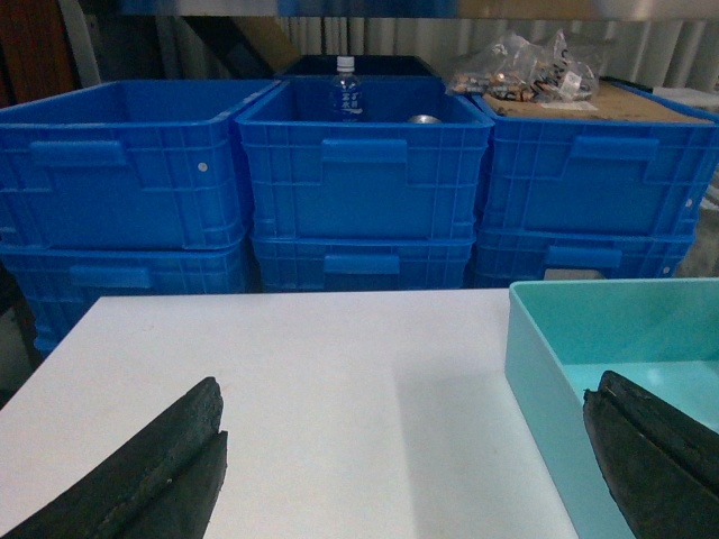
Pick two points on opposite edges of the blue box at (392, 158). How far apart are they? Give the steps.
True size ≈ 29.1 cm
Edge pixels: (248, 158), (481, 158)
Apparent size = 481 - 248 = 233 px
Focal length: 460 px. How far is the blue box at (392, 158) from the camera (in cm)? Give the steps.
Distance from the camera = focal length * true size / apparent size = 460 * 29.1 / 233 = 57.5 cm
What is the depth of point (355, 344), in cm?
51.5
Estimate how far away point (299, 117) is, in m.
0.931
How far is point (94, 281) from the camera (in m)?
0.593
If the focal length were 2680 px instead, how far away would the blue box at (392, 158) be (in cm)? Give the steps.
Distance from the camera = focal length * true size / apparent size = 2680 * 29.1 / 233 = 334.7 cm
